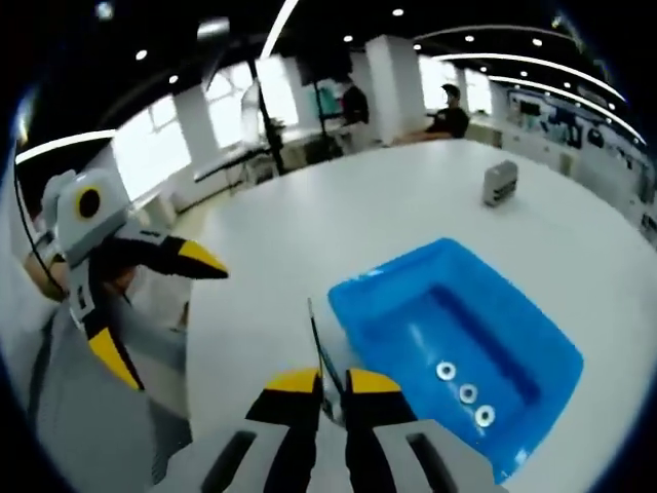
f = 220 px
Question: Checking: how far is the point at (187, 235) from my camera right now?
Options: 98.5 inches | 199.6 inches | 404.5 inches
Answer: 98.5 inches

Question: Which is at less depth: the point at (226, 340) or the point at (447, 141)?
Options: the point at (447, 141) | the point at (226, 340)
Answer: the point at (226, 340)

Question: What's the z-distance of the point at (286, 157) from the camera?
Options: 91.9 inches | 63.9 inches
Answer: 91.9 inches

